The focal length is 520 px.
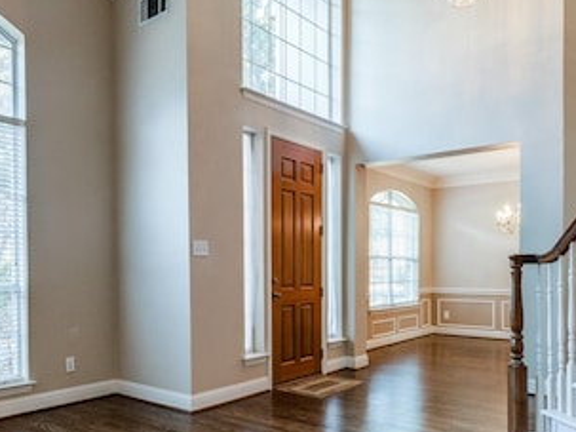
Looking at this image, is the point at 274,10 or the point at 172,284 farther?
the point at 274,10

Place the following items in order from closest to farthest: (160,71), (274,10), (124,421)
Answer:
(124,421)
(160,71)
(274,10)

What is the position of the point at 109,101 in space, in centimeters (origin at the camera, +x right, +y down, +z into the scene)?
(-164, -102, 471)

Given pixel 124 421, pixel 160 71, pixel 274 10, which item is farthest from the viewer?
pixel 274 10

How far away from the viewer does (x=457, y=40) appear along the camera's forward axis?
18.6ft

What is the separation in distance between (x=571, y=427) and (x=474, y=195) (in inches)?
268

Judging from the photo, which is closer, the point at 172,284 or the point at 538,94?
the point at 172,284

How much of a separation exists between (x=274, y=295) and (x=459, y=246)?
5.22m

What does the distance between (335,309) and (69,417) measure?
3.18m

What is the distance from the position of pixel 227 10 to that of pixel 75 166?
190 cm

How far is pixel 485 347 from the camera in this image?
7734mm

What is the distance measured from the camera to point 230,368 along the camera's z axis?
441 centimetres

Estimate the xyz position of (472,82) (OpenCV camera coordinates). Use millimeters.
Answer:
(1761, -1268, 5504)

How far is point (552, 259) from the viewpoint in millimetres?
3028

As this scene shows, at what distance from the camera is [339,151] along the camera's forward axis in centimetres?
612

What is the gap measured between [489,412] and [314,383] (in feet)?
5.25

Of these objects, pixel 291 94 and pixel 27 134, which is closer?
pixel 27 134

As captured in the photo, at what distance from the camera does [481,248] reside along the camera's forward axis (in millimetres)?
8985

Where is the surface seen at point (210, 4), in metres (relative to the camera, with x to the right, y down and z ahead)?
(-0.69, -1.75, 4.56)

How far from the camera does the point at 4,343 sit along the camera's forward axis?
381 cm

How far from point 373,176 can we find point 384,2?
2.42m

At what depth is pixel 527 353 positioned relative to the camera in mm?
4909

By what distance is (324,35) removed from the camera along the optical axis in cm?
632
